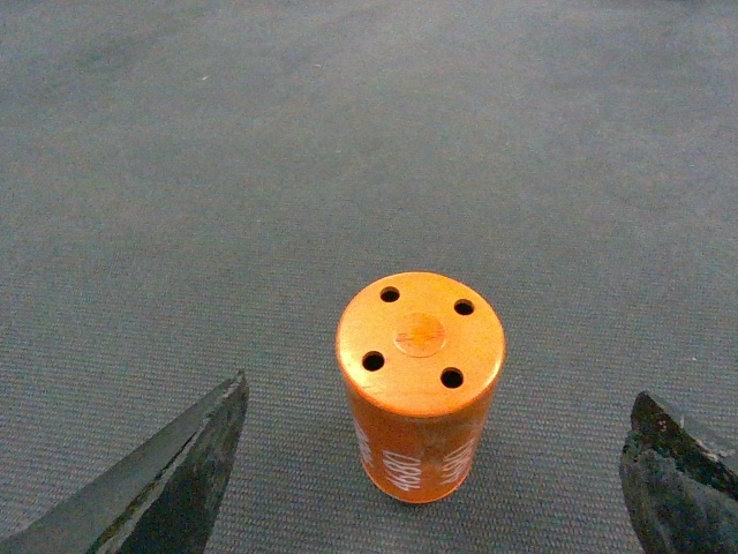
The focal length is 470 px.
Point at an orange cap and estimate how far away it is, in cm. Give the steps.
Pixel: (422, 387)
Endpoints: (338, 361), (487, 409)
Span in pixels = √((487 - 338)² + (409 - 361)²) = 157 px
Physical span ≈ 4.1 cm
Depth = focal length × physical span / span in pixels = 470 × 4.1 / 157 = 12.3 cm
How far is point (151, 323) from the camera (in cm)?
23.1
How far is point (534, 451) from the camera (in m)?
0.181
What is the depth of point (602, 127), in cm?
34.3
